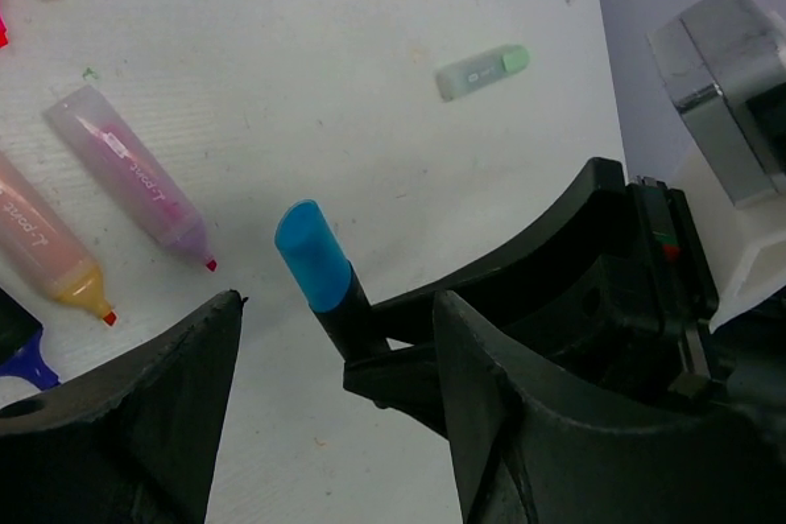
<question>Is 10 mm more than the distance from the fingertips to the blue cap at [309, 250]?</question>
<answer>no</answer>
<question>Give me the side offset to the small purple pen cap at [25, 364], measured from the fingertips.</question>
<answer>left by 129 mm</answer>
<question>Depth reading at the small purple pen cap at [25, 364]?</question>
<answer>201 mm</answer>
